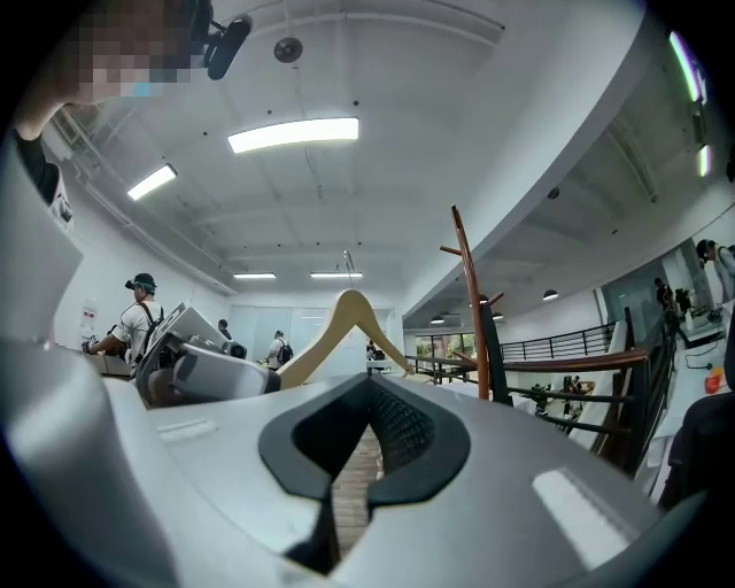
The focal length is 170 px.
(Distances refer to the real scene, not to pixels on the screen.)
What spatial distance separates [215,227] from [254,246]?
1120mm

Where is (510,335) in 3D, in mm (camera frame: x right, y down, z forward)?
(5661, 1872, 5800)

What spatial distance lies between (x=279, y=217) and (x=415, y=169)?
9.143 ft

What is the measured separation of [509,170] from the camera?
1.051 meters

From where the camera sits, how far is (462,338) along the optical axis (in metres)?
6.287

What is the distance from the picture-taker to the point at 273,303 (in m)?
4.867

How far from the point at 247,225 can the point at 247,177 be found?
1.387 meters

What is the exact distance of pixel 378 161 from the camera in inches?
86.84

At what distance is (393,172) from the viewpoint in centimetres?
238.4

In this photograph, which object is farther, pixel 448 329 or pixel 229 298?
pixel 448 329

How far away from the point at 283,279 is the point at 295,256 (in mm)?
1242

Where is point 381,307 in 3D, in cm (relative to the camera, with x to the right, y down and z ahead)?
(31.7, 49.7, 491.9)

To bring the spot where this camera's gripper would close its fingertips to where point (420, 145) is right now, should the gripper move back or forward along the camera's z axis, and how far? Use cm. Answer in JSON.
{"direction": "forward", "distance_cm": 180.7}

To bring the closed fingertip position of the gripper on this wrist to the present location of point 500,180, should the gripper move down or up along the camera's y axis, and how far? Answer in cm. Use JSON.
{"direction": "up", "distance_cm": 103.0}

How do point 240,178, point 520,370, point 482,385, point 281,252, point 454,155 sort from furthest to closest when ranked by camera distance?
point 281,252 > point 240,178 > point 454,155 > point 520,370 > point 482,385

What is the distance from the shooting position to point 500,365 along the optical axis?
0.404 m

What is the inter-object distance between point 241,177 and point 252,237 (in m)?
1.805

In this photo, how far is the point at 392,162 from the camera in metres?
2.216

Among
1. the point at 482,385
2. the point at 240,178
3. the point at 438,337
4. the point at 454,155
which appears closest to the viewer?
the point at 482,385

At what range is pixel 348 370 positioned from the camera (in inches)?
172.21

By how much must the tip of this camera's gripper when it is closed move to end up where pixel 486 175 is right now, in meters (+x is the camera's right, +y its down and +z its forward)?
(1.190, -1.229, 1.284)

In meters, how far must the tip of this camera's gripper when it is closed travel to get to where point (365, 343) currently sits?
4.772

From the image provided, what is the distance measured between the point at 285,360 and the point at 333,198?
10.877ft

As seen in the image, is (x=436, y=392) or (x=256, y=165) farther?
(x=256, y=165)

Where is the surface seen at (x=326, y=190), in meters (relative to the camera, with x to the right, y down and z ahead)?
(-0.761, -1.727, 2.713)

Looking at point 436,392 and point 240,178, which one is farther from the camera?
point 240,178

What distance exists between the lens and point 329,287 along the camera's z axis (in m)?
5.167
